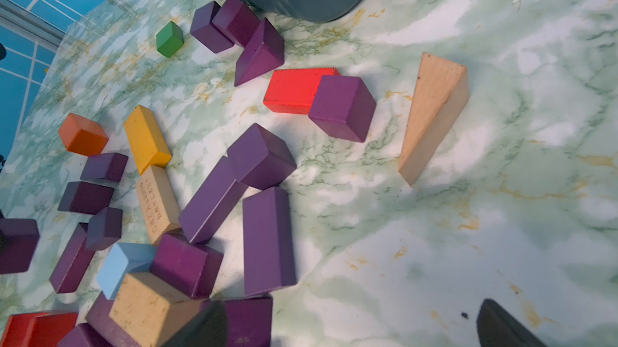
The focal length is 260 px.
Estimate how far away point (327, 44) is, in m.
0.215
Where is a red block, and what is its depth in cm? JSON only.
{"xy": [293, 86], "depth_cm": 19.5}
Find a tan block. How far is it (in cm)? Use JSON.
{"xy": [151, 311], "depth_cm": 16.5}
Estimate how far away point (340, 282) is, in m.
0.150
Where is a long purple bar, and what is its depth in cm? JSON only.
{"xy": [74, 261], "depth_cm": 24.9}
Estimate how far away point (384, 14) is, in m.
0.200
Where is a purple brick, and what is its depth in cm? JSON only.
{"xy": [342, 110], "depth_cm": 15.1}
